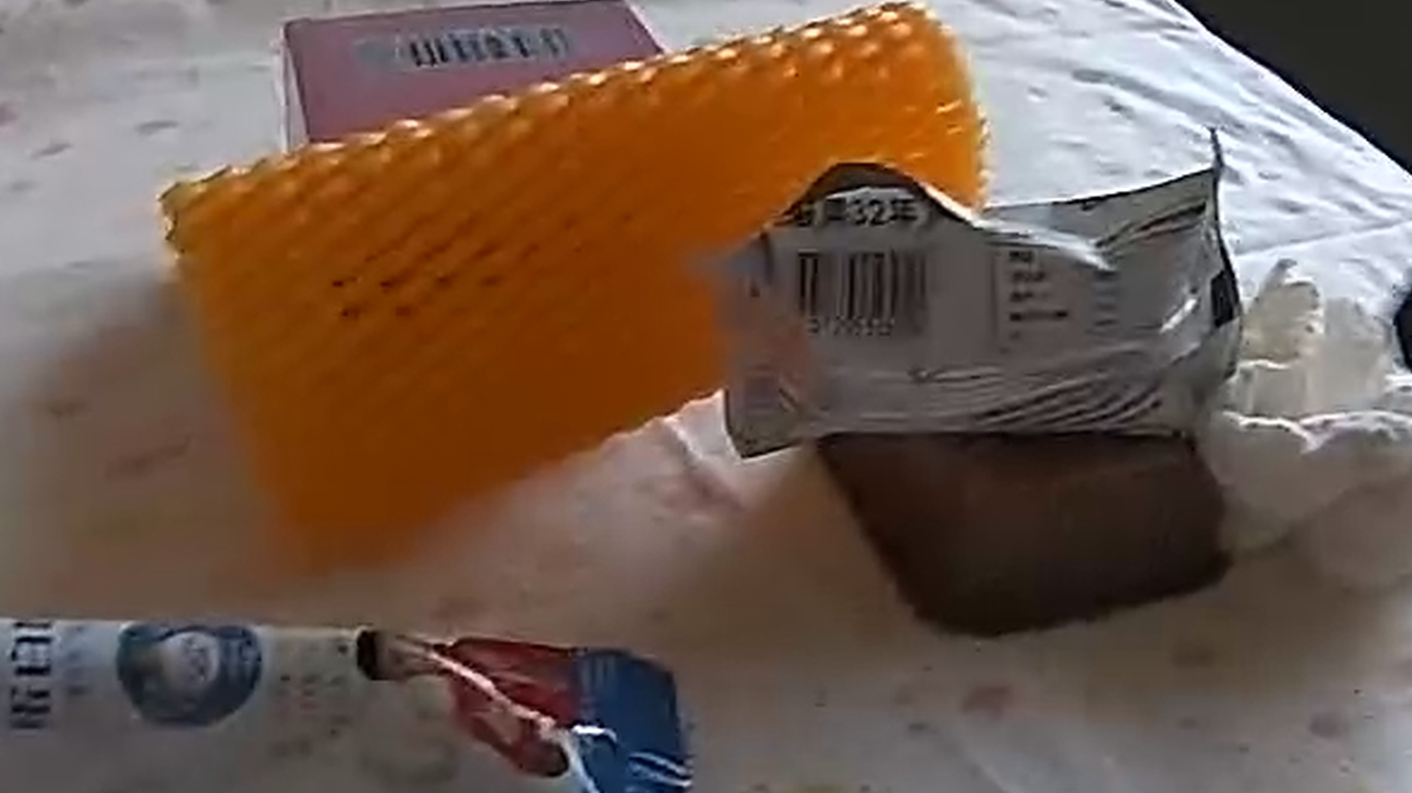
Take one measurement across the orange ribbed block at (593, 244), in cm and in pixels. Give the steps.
True size ~ 6.1 cm
Edge pixels: (548, 84), (644, 420)
Apparent size = sqrt((644 - 548)**2 + (420 - 84)**2) = 349 px
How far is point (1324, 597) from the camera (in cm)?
27.0
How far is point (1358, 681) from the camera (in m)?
0.25
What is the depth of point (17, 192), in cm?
33.4
